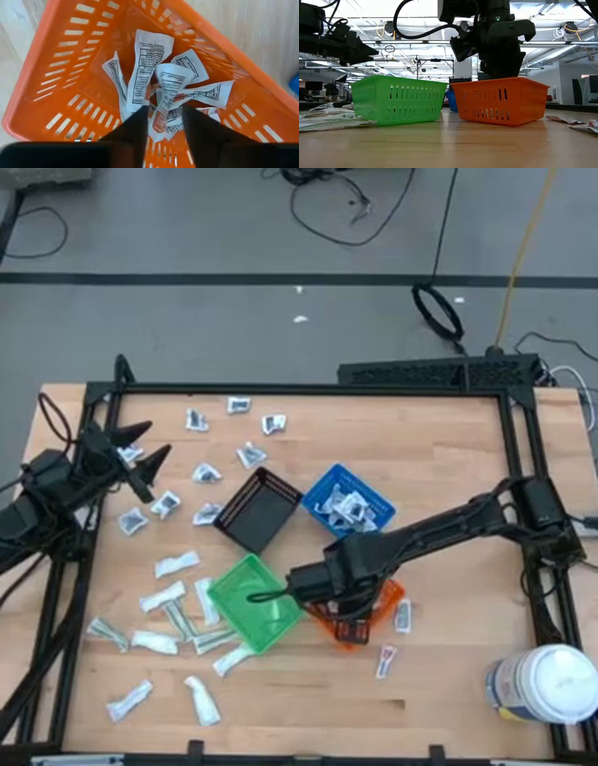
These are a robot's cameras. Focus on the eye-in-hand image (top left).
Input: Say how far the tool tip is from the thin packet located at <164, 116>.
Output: 0.009 m
